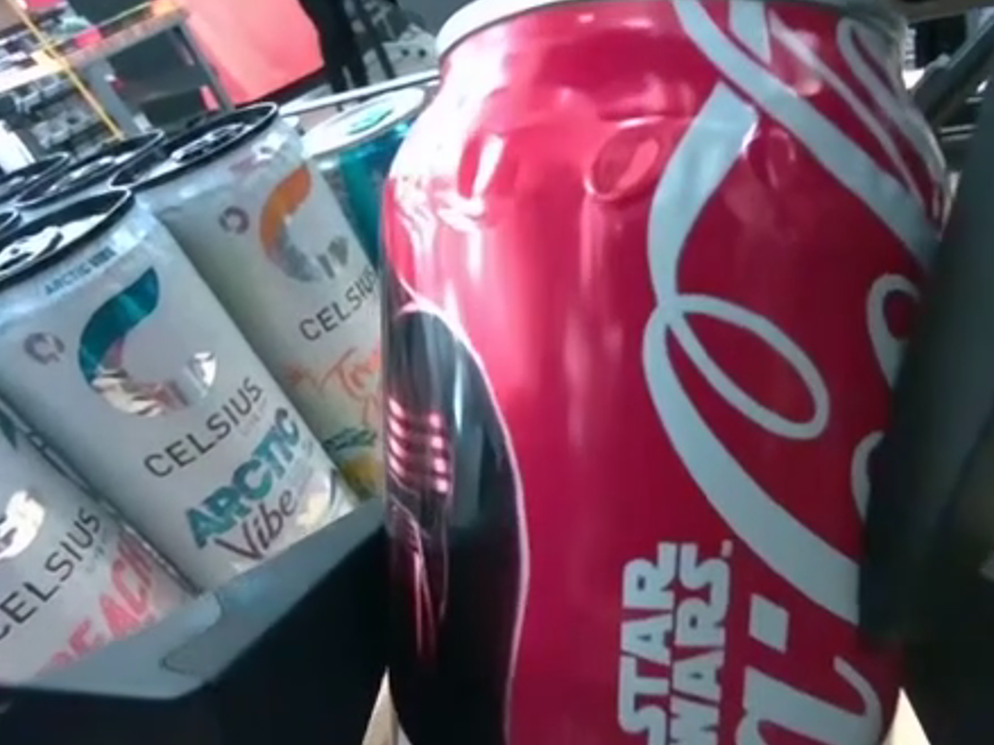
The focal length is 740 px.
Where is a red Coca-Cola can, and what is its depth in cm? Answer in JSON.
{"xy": [664, 189], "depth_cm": 6.4}
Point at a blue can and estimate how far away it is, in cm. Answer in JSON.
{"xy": [352, 143], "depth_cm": 25.0}
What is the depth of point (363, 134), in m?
0.252
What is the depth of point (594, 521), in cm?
6.8
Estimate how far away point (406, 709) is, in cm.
8.2
